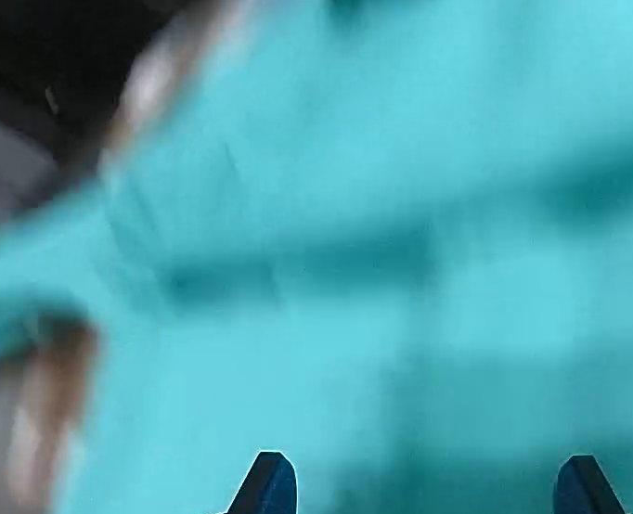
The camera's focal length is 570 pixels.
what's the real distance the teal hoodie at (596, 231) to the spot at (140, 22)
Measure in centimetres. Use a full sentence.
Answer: The estimated distance from the spot at (140, 22) to the teal hoodie at (596, 231) is 194.2 centimetres.
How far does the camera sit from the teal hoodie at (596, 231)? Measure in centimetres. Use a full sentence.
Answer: In camera coordinates, the teal hoodie at (596, 231) has a depth of 14.6 centimetres.
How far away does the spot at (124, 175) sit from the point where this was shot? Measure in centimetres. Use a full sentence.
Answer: The depth of the spot at (124, 175) is 34.0 centimetres.
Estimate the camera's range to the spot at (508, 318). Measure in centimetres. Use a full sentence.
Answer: Measured from the camera, the spot at (508, 318) is 15.4 centimetres away.
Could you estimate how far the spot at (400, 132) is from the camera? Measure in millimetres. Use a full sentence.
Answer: The distance from the camera to the spot at (400, 132) is 217 millimetres.
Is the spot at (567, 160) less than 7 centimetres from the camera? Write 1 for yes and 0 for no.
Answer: 0
